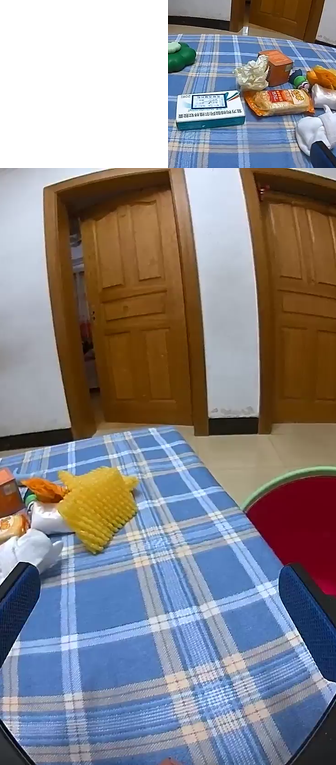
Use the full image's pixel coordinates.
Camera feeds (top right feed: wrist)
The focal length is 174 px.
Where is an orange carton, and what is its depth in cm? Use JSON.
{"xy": [275, 67], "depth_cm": 27.4}
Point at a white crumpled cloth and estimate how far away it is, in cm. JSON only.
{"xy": [322, 128], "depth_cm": 19.2}
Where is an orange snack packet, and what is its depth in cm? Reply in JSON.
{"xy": [280, 102], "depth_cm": 24.1}
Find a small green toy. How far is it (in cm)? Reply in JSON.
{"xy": [299, 81], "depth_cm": 29.1}
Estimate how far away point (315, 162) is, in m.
0.10
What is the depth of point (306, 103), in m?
0.24
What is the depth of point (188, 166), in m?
0.18
